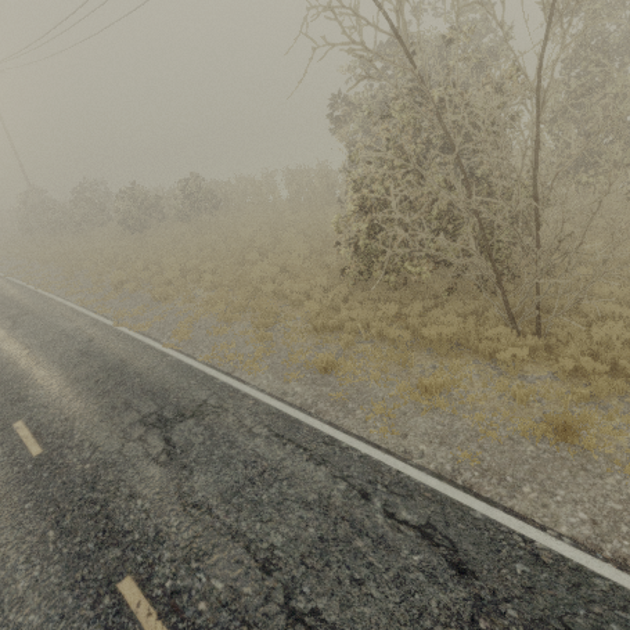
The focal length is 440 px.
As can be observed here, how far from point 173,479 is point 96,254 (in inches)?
775

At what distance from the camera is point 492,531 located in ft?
18.4

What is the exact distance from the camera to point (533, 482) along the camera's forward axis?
6289mm

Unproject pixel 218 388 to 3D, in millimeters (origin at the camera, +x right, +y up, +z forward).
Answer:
(-2114, -1558, 9541)

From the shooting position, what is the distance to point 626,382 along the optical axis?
7.69 m

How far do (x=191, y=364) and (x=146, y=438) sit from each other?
2586 mm

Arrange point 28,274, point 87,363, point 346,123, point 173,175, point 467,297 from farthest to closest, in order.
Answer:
point 173,175 → point 28,274 → point 346,123 → point 87,363 → point 467,297

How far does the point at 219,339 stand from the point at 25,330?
8.10 metres

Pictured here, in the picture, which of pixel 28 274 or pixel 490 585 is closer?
pixel 490 585

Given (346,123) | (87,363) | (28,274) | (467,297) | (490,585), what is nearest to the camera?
(490,585)

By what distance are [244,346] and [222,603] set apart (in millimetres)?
6540

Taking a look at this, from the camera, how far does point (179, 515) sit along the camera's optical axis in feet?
21.7

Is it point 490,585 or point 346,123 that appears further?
point 346,123

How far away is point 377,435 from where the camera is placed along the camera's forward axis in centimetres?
758

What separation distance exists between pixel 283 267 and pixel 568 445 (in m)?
10.8

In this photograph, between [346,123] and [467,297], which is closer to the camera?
[467,297]

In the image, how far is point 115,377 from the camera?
10.8 m

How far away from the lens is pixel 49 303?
56.9 feet

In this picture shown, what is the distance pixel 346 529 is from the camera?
593 centimetres

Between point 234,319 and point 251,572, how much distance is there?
792 centimetres

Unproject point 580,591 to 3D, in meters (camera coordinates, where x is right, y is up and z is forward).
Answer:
(2.74, -2.85, 4.85)

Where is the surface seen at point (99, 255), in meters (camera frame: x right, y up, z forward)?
(-10.95, 3.05, 21.78)

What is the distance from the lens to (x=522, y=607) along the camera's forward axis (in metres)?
4.80
